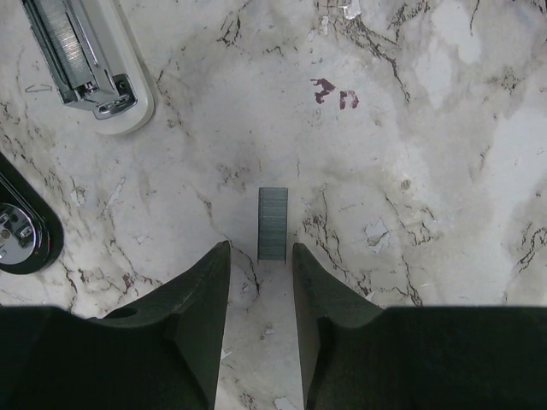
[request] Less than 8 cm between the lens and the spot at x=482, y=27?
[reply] no
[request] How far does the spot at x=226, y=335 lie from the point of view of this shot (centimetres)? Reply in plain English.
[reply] It's roughly 16.2 cm from the lens.
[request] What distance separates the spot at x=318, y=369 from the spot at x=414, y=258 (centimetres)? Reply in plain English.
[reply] ~10.1 cm
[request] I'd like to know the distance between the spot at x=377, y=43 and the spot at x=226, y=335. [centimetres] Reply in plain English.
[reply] Straight line: 14.8 cm.
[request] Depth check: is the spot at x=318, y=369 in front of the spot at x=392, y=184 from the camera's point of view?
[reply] yes
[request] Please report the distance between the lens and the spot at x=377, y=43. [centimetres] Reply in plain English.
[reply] 13.8 cm from the camera.
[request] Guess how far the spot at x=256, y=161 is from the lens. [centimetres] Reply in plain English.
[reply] 14.8 cm.
